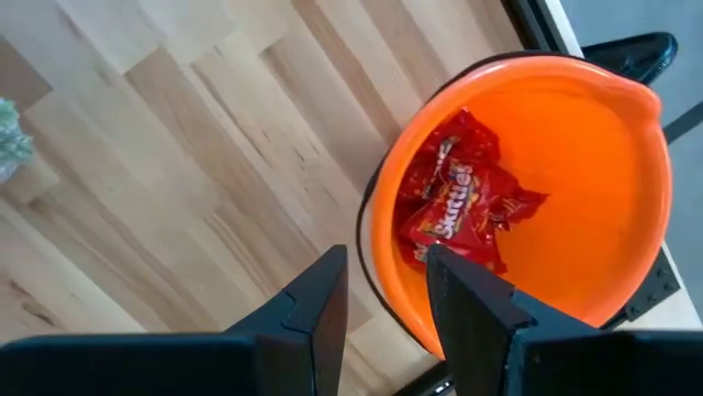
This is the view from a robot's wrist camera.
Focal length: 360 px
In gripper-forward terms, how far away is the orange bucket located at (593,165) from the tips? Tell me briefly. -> Close to 12.5 cm.
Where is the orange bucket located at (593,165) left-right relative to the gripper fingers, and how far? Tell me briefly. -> Should be 14.0 cm right.
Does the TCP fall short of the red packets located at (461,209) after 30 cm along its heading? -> no
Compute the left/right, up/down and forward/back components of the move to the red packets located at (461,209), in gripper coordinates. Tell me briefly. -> You'd move 6.1 cm right, 4.0 cm down and 13.5 cm forward.
